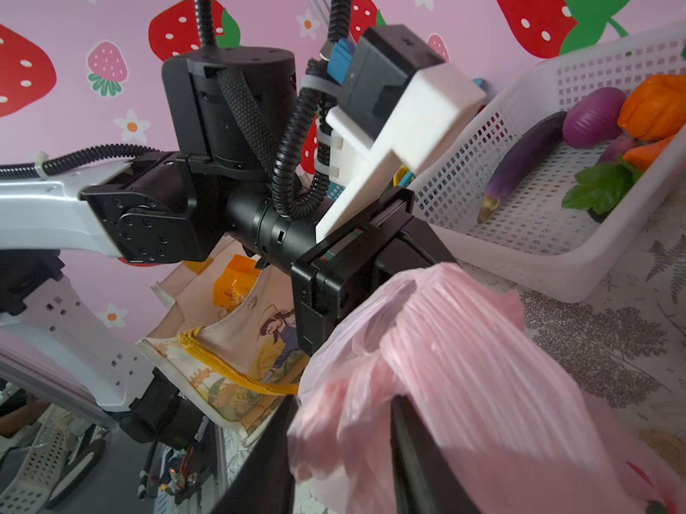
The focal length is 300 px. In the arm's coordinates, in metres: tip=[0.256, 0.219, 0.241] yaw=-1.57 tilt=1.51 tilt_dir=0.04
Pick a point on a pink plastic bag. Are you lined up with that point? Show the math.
Pink plastic bag: at (539, 450)
Spot straight below the gripper: (341, 411)
Offset right in the image ≈ 0.049 m
Offset up in the image ≈ -0.017 m
Image right, in the arm's axes = (cos(yaw), sin(yaw)) = (cos(-1.57), sin(-1.57)) = (0.001, -1.000)
Image up, in the arm's axes = (-sin(yaw), cos(yaw)) = (1.000, 0.001)
Move = offset right × image right + offset up × image up = 0.049 × (0.001, -1.000) + (-0.017) × (1.000, 0.001) = (-0.017, -0.049) m
New position = tip + move = (0.256, 0.219) + (-0.017, -0.049) = (0.239, 0.170) m
Length of the move = √((-0.017)² + (-0.049)²) = 0.052 m
Lined up (within 0.02 m)? 0.052 ≥ 0.02, so no
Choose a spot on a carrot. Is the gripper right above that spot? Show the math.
Carrot: at (642, 155)
Spot straight below the gripper: (341, 411)
Offset right in the image ≈ 0.255 m
Offset up in the image ≈ 0.228 m
Image right, in the arm's axes = (cos(yaw), sin(yaw)) = (cos(-1.57), sin(-1.57)) = (0.001, -1.000)
Image up, in the arm's axes = (-sin(yaw), cos(yaw)) = (1.000, 0.001)
Move = offset right × image right + offset up × image up = 0.255 × (0.001, -1.000) + 0.228 × (1.000, 0.001) = (0.228, -0.255) m
New position = tip + move = (0.256, 0.219) + (0.228, -0.255) = (0.484, -0.036) m
Length of the move = √(0.228² + (-0.255)²) = 0.342 m
Lined up (within 0.02 m)? 0.342 ≥ 0.02, so no
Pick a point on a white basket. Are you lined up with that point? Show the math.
White basket: at (539, 243)
Spot straight below the gripper: (341, 411)
Offset right in the image ≈ 0.158 m
Offset up in the image ≈ 0.257 m
Image right, in the arm's axes = (cos(yaw), sin(yaw)) = (cos(-1.57), sin(-1.57)) = (0.001, -1.000)
Image up, in the arm's axes = (-sin(yaw), cos(yaw)) = (1.000, 0.001)
Move = offset right × image right + offset up × image up = 0.158 × (0.001, -1.000) + 0.257 × (1.000, 0.001) = (0.257, -0.158) m
New position = tip + move = (0.256, 0.219) + (0.257, -0.158) = (0.513, 0.061) m
Length of the move = √(0.257² + (-0.158)²) = 0.302 m
Lined up (within 0.02 m)? 0.302 ≥ 0.02, so no
